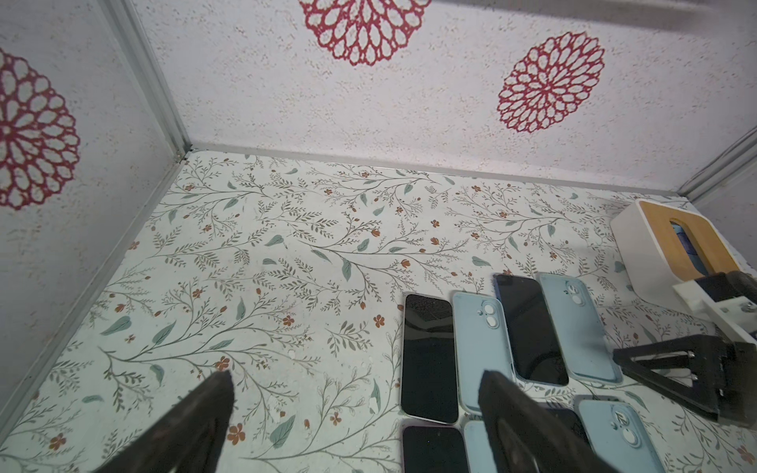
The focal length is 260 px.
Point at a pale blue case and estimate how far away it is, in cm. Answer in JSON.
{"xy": [482, 342], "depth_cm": 37.5}
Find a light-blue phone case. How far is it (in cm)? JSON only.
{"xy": [579, 327], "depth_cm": 39.9}
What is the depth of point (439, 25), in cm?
43.5
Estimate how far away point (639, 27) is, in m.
0.426
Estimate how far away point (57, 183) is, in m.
0.368
